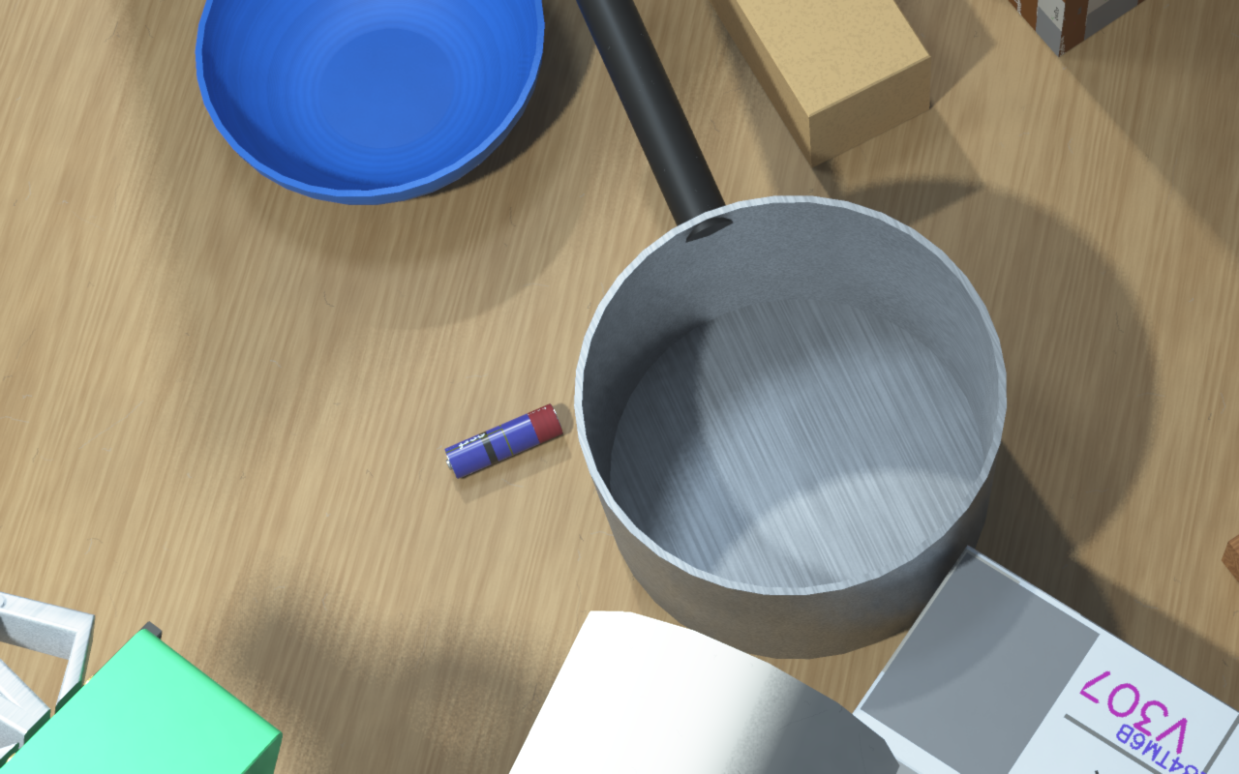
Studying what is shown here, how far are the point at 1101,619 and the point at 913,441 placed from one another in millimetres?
109

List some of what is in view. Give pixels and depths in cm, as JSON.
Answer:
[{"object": "bowl", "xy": [367, 89], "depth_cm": 121.5}]

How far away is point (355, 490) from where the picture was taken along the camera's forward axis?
114.5 centimetres

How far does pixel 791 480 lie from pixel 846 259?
9.6cm

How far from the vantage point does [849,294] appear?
3.746 feet

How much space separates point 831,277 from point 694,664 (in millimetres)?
575

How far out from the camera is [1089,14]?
1.18m

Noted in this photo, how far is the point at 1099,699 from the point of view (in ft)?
3.34

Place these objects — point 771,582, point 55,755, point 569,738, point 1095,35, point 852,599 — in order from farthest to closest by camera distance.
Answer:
point 1095,35 → point 771,582 → point 852,599 → point 55,755 → point 569,738

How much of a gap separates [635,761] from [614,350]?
541 millimetres

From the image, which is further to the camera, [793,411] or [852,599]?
[793,411]

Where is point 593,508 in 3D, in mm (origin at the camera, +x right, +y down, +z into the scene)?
(-11, 52, 1132)

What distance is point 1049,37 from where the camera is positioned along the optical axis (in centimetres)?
118.7

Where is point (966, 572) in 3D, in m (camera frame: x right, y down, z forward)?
(0.137, 0.073, 1.043)

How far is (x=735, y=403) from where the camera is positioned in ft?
3.74

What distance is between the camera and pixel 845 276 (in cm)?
112.7

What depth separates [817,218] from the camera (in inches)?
42.64

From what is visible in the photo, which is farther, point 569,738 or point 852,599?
point 852,599
